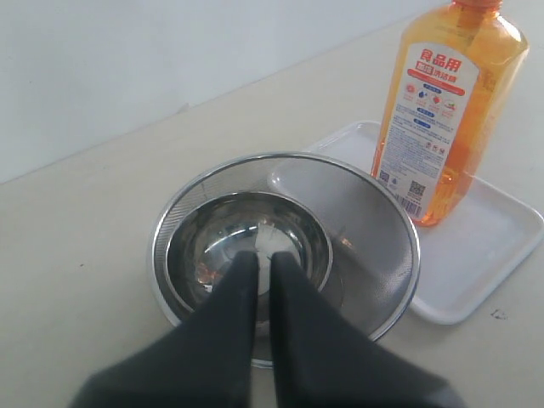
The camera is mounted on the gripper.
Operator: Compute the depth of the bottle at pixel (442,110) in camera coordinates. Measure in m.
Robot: Roughly 0.351 m.
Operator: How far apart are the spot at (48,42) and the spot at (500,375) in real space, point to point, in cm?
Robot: Just about 53.0 cm.
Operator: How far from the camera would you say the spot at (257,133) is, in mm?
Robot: That's 571 mm.
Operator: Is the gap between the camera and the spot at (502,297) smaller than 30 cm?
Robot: no
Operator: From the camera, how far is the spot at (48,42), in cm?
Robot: Roughly 45.3 cm.
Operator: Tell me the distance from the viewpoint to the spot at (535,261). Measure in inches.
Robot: It's about 16.1 in away.
